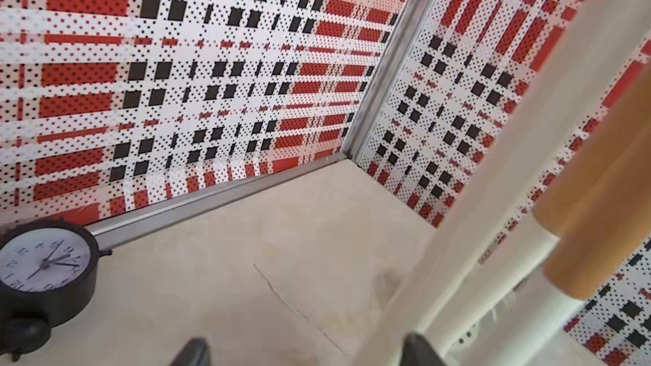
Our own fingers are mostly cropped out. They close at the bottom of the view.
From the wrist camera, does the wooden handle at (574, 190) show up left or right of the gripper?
right

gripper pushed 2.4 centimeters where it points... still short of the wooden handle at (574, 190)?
yes

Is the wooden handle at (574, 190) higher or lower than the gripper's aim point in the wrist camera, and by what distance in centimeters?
up 0.8 centimeters

